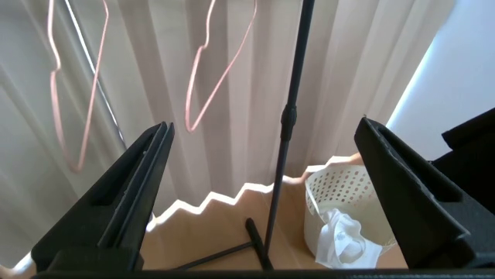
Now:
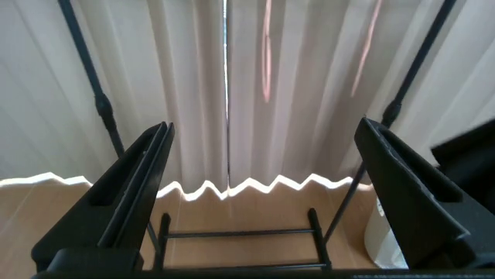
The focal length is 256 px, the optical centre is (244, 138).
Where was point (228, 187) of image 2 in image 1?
[153, 220]
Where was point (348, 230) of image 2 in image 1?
[287, 230]
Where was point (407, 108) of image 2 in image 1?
[315, 97]
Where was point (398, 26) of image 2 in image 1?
[284, 18]
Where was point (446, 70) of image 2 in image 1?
[341, 55]
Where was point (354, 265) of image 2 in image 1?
[299, 266]
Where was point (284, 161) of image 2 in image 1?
[208, 176]
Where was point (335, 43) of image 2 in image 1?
[222, 46]
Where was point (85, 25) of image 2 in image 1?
out of view
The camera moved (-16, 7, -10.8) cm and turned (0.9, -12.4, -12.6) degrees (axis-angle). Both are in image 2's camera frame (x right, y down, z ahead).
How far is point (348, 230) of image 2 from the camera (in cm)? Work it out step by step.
In image 1: (287, 230)
Lens distortion: small
Without the rotation = (287, 230) rotated by (-0.9, 12.4, 12.6) degrees = (323, 254)
Shift in x = 323 - 348 = -25 px
Pixels from centre = 323 - 244 = 79 px
Depth = (focal length * move right - pixels from centre * move ahead) / shift = (256 * (-16) - 79 * (-10.8)) / (-25) = (-4096 - (-853.2)) / (-25) = -3242.8 / (-25) = 129.7 cm
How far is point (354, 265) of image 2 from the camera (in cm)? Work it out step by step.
In image 1: (299, 266)
Lens distortion: small
Without the rotation = (299, 266) rotated by (-0.9, 12.4, 12.6) degrees = (328, 295)
Shift in y = 295 - 265 = 30 px
Pixels from centre = 295 - 138 = 157 px
Depth = (focal length * move down - pixels from centre * move ahead) / shift = (256 * 7 - 157 * (-10.8)) / 30 = (1792 - (-1695.6)) / 30 = 3487.6 / 30 = 116.3 cm
